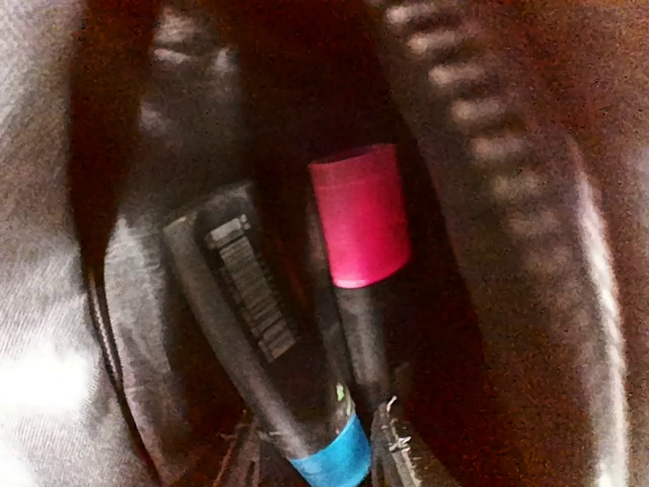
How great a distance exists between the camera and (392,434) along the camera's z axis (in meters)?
0.074

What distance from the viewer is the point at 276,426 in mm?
75

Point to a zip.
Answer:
(477, 122)

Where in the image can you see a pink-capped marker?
(360,217)

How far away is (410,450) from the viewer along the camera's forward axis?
68mm

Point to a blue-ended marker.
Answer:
(269,346)
